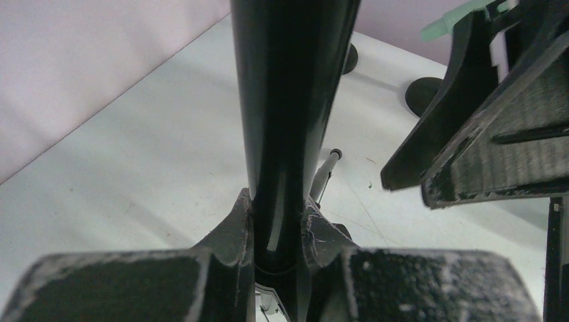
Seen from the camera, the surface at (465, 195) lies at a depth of 4 in.
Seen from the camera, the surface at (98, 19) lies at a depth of 17 in.
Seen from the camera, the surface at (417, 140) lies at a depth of 6 in.
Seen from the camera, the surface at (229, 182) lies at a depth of 17 in.
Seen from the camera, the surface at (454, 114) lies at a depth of 6 in.
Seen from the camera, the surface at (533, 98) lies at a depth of 4 in.
